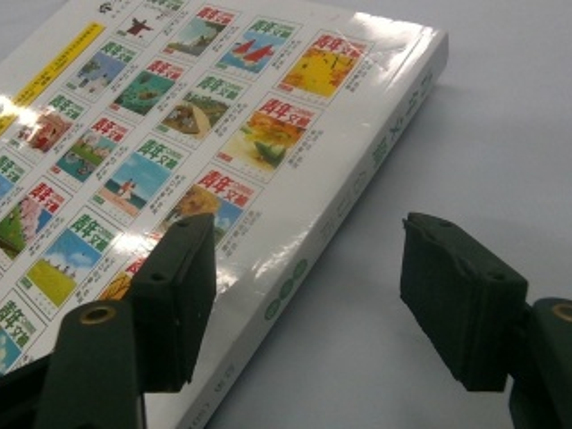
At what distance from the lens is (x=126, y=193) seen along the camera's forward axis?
15.2cm

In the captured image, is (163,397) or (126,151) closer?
(163,397)

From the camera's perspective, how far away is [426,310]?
0.085m

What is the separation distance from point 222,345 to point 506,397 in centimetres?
7.9

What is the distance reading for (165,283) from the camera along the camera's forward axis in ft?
0.218

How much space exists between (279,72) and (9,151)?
0.439ft

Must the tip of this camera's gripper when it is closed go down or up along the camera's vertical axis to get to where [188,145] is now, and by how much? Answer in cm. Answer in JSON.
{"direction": "up", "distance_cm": 3.4}

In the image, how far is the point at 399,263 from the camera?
5.15 inches

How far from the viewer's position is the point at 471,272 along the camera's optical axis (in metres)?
0.070

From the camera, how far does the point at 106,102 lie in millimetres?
177

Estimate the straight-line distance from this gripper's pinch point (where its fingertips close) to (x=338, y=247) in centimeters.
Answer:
3.2

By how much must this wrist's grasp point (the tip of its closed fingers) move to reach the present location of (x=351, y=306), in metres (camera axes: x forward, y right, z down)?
(0.016, 0.016, 0.024)

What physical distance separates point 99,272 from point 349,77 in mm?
115

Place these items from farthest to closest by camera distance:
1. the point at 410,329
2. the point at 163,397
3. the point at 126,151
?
the point at 126,151
the point at 410,329
the point at 163,397

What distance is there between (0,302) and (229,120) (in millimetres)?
113

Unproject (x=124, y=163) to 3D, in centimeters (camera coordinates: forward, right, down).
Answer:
(15.9, -6.7, -2.1)

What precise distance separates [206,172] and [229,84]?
0.138 feet

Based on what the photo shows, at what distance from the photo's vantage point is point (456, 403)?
107 millimetres

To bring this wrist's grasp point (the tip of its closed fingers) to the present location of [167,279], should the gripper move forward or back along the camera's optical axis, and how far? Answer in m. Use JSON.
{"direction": "back", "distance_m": 0.045}

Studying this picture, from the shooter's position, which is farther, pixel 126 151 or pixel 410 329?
pixel 126 151

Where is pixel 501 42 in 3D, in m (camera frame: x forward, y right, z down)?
(0.160, 0.088, -0.070)

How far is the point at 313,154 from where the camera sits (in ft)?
0.450

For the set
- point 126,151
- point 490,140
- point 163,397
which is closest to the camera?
point 163,397

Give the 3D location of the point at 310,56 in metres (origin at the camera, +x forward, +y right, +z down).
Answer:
(0.157, 0.010, -0.064)

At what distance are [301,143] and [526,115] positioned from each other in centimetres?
8.2

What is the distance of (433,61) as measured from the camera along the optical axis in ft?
0.484
